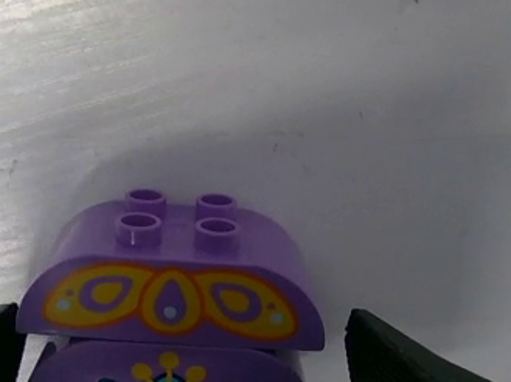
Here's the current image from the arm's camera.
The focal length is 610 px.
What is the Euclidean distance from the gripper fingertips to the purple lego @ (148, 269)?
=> Approximately 4.2 cm
